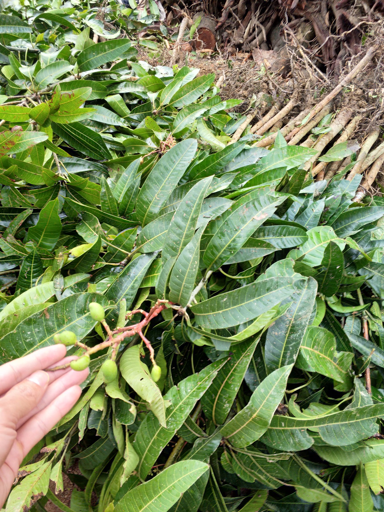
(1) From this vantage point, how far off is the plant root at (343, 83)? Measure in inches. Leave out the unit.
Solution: 41.4
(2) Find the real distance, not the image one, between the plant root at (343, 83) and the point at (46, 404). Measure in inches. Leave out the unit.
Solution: 44.5
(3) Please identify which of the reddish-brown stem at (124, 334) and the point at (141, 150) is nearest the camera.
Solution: reddish-brown stem at (124, 334)
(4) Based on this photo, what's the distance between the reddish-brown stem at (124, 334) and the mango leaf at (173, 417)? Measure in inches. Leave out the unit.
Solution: 5.4
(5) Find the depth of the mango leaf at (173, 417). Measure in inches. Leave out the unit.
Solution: 17.6
